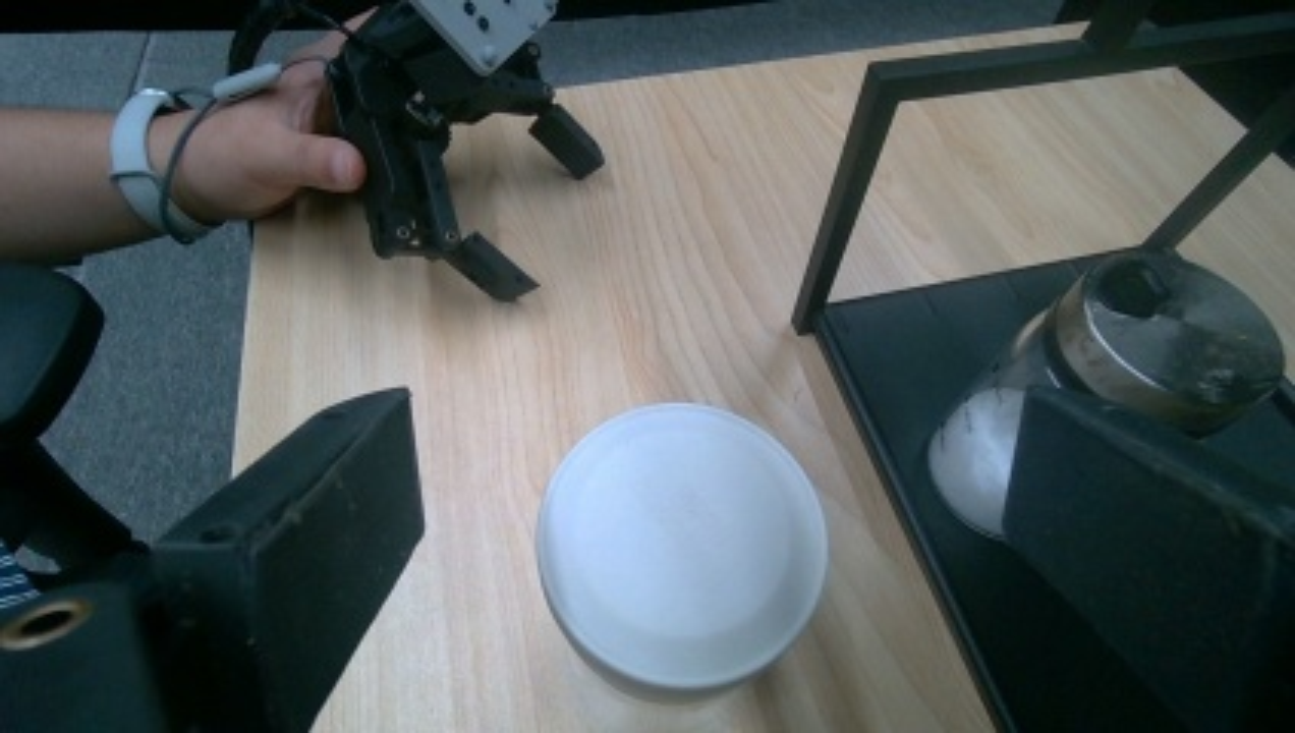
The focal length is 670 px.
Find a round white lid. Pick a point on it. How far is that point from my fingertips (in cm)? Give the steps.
Where the fingertips would meet: at (698, 419), depth: about 11.2 cm
Round white lid: at (682, 542), depth: about 12.4 cm
Forward = object depth - fingertip depth = 12.4 - 11.2 = 1.2 cm
Right of the fingertips: about -0.2 cm
Down from the fingertips: about 2.4 cm
Total distance = sqrt(forward^2 + right^2 + down^2) = sqrt(1.2^2 + (-0.2)^2 + 2.4^2) = 2.7 cm
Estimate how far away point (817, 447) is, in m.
0.285
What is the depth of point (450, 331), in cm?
31.3
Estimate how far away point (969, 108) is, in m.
0.416
